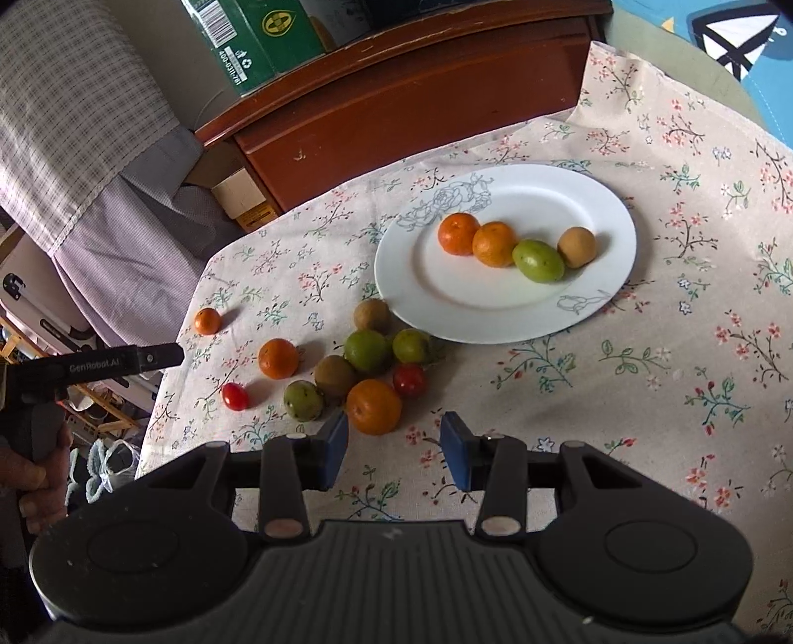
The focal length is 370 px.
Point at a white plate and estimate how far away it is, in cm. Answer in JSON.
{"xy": [447, 296], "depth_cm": 26.0}
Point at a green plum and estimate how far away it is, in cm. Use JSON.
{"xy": [538, 260], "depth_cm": 21.9}
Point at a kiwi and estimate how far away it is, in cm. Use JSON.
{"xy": [372, 314], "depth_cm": 25.3}
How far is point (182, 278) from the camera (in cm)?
56.9
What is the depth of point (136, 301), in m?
0.56
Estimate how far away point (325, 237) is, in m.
0.38
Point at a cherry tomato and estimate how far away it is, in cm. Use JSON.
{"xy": [409, 376], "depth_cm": 21.4}
